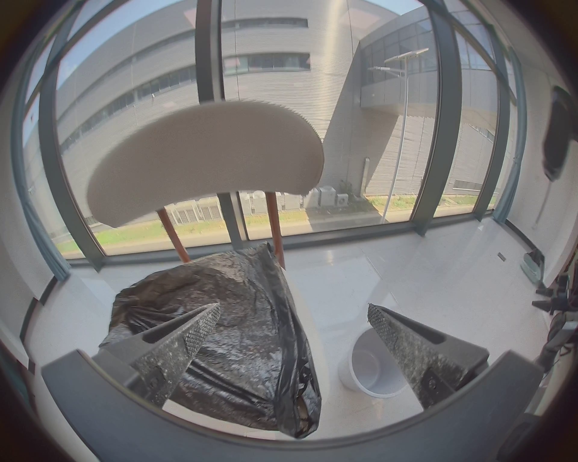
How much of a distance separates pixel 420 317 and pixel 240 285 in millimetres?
897

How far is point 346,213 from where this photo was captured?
3.547ft

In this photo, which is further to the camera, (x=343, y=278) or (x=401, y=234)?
(x=401, y=234)

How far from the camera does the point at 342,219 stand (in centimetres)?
110.5

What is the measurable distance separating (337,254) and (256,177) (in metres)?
0.875

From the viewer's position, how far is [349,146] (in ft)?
2.674

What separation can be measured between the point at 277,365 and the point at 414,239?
1.399 meters

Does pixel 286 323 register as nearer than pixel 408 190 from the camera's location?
Yes

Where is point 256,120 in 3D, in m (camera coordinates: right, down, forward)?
(-0.046, -0.158, 0.192)

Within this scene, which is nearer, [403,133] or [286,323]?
[286,323]

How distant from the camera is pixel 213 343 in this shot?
0.214m

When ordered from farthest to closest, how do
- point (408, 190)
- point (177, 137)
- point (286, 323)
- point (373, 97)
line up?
point (408, 190), point (373, 97), point (286, 323), point (177, 137)

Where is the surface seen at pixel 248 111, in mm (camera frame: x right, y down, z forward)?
(-56, -169, 182)

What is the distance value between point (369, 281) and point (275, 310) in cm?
73.8

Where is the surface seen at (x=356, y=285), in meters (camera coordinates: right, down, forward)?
(0.380, 0.299, 0.805)

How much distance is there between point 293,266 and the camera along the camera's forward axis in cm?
94.3

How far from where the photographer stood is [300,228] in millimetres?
1095

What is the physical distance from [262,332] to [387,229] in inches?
49.14

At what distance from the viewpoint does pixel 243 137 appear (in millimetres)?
209

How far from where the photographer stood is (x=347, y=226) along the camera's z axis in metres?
1.152

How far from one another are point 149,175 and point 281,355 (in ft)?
1.279

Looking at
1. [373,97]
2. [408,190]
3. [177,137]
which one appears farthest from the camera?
[408,190]

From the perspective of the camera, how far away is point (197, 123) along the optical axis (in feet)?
0.593
